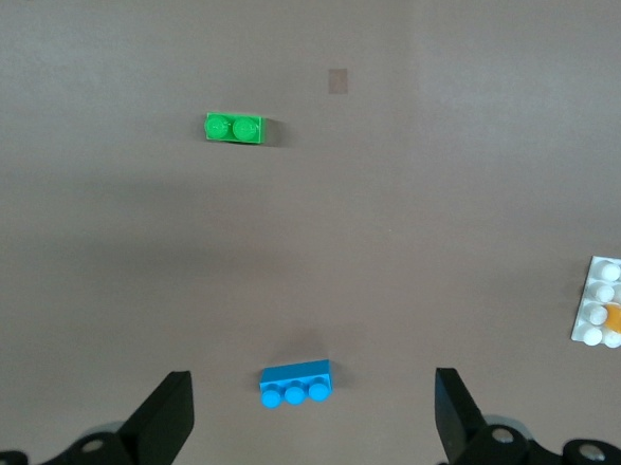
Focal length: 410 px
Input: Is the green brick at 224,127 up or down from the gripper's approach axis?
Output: up
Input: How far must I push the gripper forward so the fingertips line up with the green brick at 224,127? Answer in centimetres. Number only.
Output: 31
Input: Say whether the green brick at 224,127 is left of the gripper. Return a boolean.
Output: True
